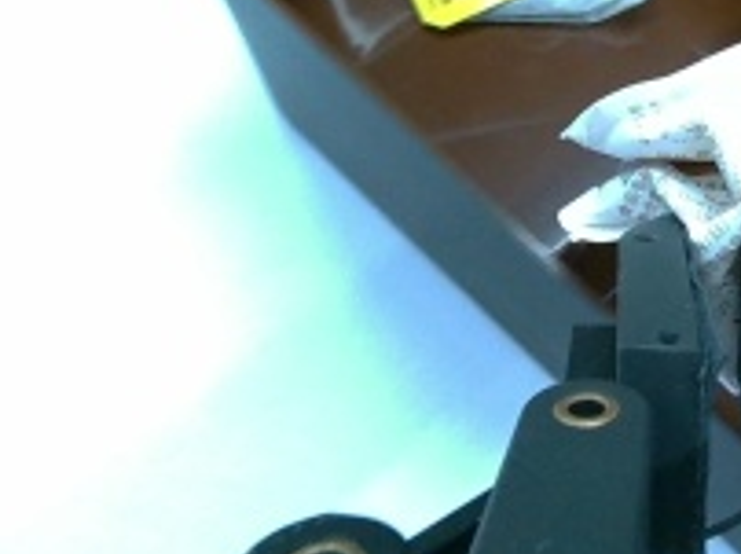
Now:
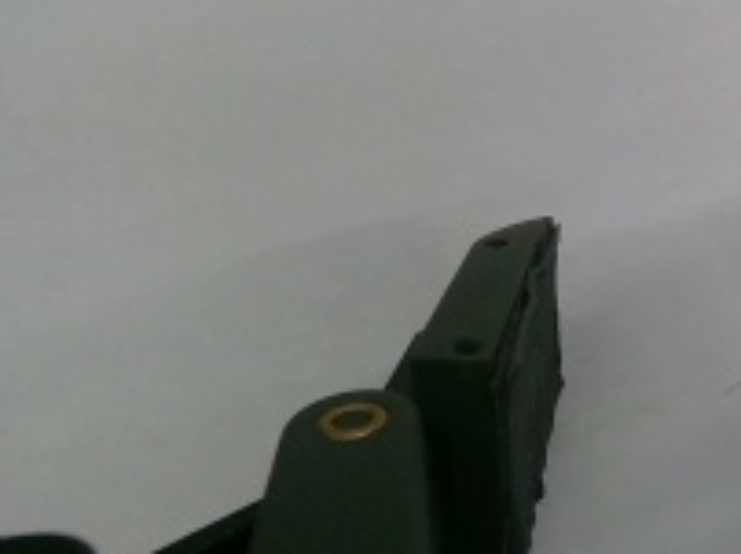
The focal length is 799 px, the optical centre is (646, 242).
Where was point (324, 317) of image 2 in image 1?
out of view
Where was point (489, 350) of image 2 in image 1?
on the gripper
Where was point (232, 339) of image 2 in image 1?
out of view
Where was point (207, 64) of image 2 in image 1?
out of view
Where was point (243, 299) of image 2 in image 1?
out of view
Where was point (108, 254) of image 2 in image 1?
out of view
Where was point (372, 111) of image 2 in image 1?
out of view
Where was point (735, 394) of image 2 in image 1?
out of view
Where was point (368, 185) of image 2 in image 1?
out of view
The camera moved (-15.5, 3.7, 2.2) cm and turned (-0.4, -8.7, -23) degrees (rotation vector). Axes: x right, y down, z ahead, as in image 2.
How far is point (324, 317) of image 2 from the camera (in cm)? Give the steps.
In image 1: out of view, so can't triangulate
Estimated depth ≈ 12.1 cm
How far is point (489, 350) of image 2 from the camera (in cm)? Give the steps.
In image 1: it moves with the camera, so can't triangulate
Estimated depth ≈ 7.1 cm
